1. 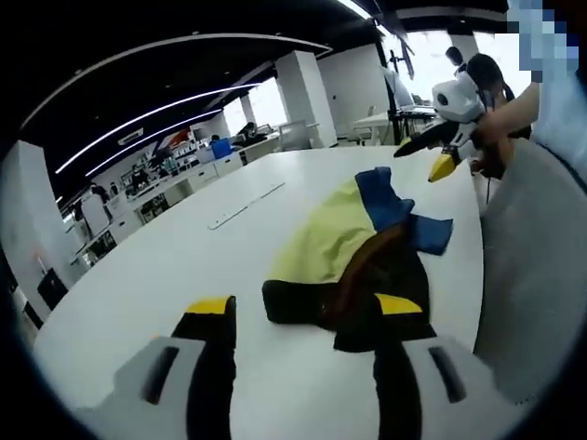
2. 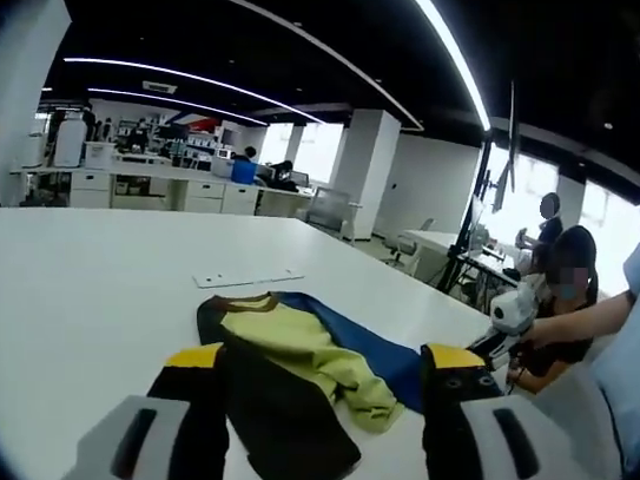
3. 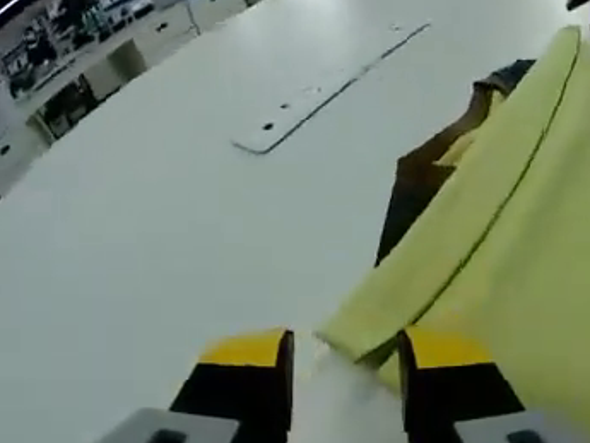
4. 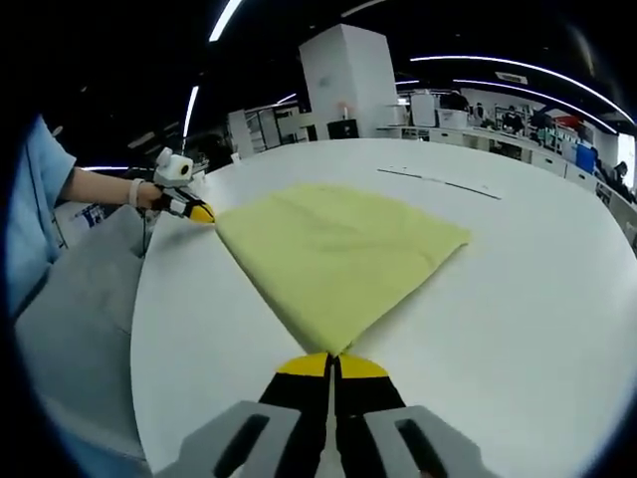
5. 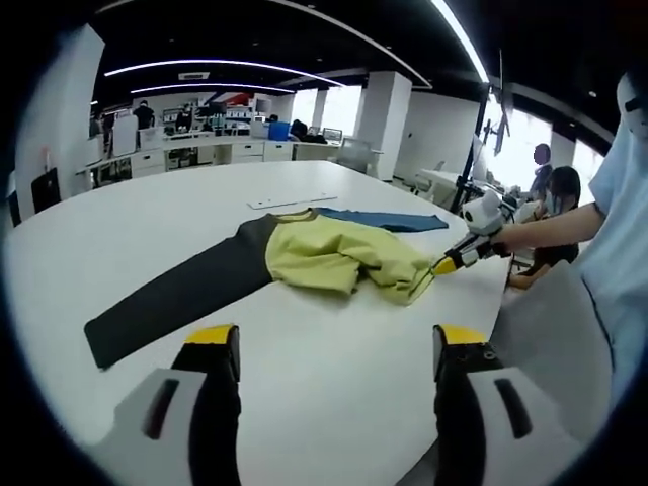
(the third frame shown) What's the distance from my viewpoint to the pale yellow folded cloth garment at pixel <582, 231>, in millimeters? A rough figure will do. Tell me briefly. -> 147 millimetres or so.
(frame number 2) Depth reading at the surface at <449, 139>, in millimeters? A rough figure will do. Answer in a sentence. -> I'd say 4418 millimetres.
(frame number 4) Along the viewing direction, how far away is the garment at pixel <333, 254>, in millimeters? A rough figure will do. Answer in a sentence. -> I'd say 206 millimetres.
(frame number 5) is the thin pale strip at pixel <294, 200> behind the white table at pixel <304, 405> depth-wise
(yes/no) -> Yes.
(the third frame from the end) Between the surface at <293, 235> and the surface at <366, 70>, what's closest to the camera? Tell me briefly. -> Going with the surface at <293, 235>.
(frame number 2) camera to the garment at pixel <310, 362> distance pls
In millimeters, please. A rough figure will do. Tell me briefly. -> 319 millimetres, roughly.
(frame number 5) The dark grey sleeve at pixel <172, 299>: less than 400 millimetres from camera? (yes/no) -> Yes.
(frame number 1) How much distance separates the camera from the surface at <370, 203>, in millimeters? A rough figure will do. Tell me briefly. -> 282 millimetres, roughly.
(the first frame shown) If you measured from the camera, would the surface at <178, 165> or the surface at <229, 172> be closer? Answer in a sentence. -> I'd say the surface at <229, 172>.
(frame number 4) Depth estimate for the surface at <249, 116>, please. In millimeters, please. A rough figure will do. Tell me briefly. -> Roughly 4699 millimetres from the viewpoint.
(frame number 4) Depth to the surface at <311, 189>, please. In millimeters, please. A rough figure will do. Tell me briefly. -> 405 millimetres or so.
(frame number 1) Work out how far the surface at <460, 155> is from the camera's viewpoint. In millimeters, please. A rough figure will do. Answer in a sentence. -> It's roughly 200 millimetres from the lens.
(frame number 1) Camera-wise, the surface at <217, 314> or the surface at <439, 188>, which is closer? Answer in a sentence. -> That's the surface at <217, 314>.
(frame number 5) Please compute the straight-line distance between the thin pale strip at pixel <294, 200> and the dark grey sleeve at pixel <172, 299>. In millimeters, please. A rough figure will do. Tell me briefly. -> Roughly 449 millimetres.
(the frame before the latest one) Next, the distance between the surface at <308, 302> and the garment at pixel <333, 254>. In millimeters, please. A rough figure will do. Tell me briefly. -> About 62 millimetres.
